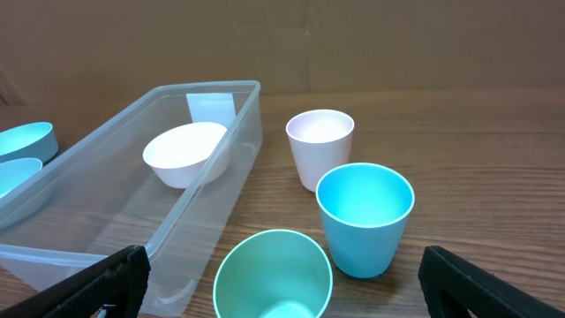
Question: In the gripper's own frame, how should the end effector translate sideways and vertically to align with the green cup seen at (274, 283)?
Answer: 0.005 m left, 0.116 m down.

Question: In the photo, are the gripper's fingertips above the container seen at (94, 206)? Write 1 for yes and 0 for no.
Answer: 0.

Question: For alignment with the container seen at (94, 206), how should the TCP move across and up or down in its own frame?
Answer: 0.228 m left, 0.127 m down.

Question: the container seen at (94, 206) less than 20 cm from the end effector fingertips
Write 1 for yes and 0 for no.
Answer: 0

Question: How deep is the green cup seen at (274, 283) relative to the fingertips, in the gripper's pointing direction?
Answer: About 0.096 m.

